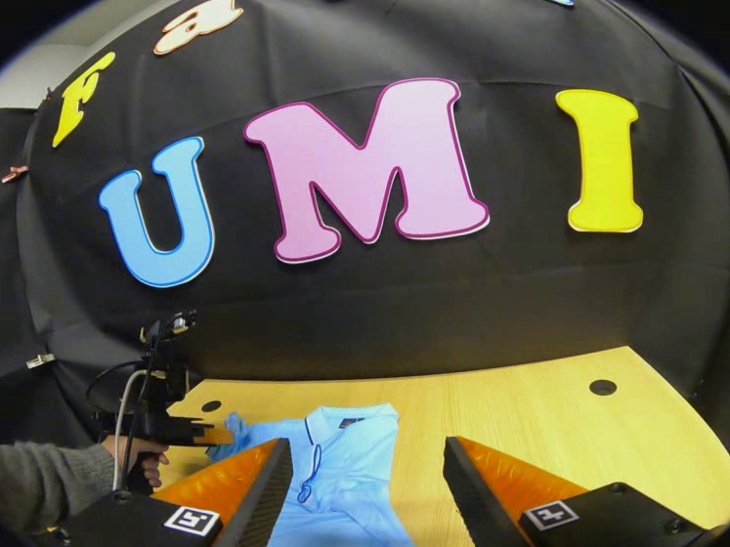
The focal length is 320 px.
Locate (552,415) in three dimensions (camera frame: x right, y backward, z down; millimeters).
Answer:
(310, -395, 252)

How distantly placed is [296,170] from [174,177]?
0.854ft

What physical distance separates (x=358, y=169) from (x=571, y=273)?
428 millimetres

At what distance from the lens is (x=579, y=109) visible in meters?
0.370

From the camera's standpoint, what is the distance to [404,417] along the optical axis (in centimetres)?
50.6

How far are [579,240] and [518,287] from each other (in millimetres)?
154

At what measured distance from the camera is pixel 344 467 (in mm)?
389

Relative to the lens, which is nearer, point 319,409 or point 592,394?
point 592,394

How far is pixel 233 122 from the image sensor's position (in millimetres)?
471

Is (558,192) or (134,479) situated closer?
(134,479)

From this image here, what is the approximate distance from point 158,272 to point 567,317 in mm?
863

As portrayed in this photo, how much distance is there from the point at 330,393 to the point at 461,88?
719 millimetres

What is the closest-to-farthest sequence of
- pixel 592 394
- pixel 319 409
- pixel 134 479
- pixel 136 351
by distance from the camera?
pixel 134 479, pixel 592 394, pixel 319 409, pixel 136 351

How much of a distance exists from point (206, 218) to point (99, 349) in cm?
62.1

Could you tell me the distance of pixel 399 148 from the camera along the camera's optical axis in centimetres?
46.0

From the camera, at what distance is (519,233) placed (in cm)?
48.2

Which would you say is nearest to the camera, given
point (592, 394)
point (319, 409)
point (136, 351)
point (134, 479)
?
point (134, 479)

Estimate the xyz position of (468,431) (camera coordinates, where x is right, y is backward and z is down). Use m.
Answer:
(0.169, -0.424, 0.283)

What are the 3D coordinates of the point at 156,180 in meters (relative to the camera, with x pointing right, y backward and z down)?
(-0.425, -0.520, -0.233)

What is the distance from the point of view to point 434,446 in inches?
15.97

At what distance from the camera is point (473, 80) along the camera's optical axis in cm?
39.6

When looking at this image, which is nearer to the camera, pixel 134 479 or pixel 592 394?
pixel 134 479

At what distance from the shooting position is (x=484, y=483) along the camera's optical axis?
0.084 meters
